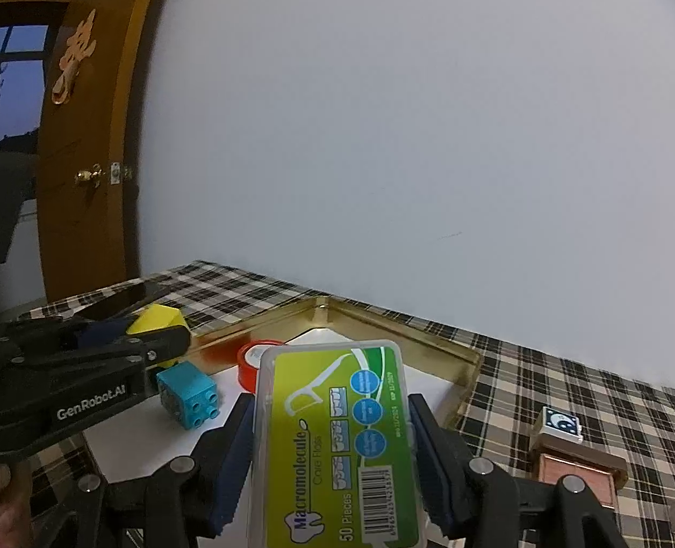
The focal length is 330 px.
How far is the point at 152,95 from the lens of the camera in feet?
2.324

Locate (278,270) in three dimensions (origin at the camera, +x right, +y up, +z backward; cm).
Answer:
(-10.9, 0.8, -61.5)

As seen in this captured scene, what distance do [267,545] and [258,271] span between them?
0.592 metres

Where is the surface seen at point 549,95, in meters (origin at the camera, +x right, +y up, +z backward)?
(0.282, 0.250, -0.333)

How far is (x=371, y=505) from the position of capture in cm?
7.5

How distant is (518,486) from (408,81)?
499 mm

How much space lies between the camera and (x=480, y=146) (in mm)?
402

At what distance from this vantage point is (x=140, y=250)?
85.7cm

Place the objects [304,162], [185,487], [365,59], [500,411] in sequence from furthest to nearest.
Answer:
[304,162]
[365,59]
[500,411]
[185,487]

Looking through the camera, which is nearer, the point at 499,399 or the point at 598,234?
the point at 499,399

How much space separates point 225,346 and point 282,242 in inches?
12.43

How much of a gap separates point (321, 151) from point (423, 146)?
0.556 ft

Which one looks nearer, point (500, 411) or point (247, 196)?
point (500, 411)

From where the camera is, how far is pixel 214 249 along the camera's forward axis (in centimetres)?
69.1

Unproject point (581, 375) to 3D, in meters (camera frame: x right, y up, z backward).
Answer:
(0.333, -0.127, -0.346)

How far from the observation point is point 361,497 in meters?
0.077

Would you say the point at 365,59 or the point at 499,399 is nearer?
the point at 499,399

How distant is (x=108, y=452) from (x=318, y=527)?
0.654 feet

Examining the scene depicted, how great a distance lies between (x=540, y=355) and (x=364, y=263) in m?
0.304

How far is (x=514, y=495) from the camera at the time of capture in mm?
56

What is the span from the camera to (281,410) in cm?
9.6

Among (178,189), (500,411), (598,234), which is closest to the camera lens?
(500,411)

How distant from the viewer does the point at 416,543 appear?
0.217 feet
